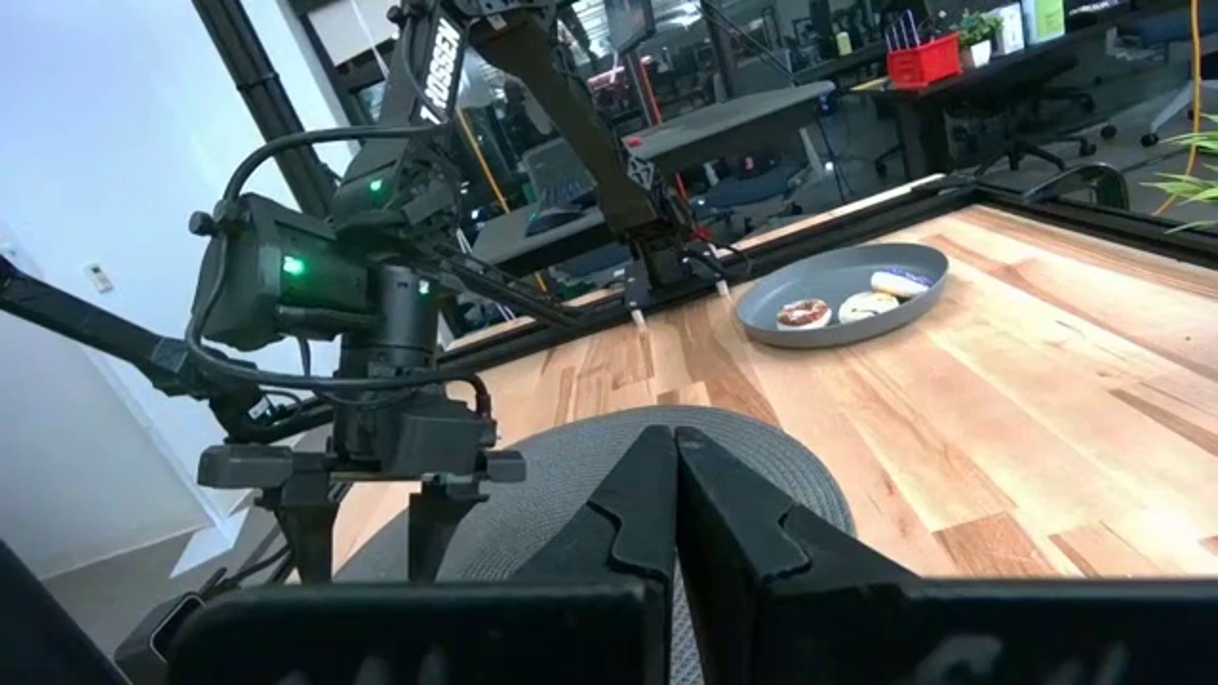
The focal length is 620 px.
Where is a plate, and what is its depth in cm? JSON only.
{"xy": [826, 276], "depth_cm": 64.7}
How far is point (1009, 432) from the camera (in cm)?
35.0
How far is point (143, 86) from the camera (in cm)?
263.4
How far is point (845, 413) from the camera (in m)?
0.422
